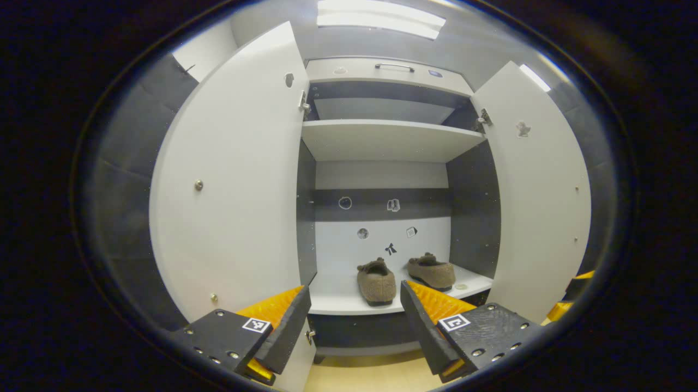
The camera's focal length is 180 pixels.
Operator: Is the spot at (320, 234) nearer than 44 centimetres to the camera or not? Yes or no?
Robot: No.
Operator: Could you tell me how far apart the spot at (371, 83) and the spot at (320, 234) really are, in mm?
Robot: 586 millimetres.
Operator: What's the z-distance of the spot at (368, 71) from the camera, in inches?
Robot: 14.9 inches.
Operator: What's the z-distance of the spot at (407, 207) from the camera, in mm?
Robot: 618 millimetres.
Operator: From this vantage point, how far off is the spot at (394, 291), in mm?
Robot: 327 millimetres.
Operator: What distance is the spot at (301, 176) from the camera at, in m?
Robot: 0.431 metres.
